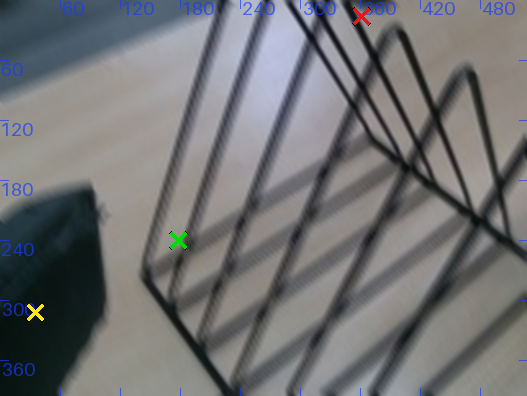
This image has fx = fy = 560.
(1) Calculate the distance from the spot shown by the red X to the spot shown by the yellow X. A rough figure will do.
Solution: Roughly 496 mm
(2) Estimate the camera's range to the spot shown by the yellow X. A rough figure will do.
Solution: Roughly 74 mm
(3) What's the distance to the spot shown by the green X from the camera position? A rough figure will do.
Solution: Roughly 360 mm
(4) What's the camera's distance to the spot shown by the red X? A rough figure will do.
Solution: Roughly 517 mm
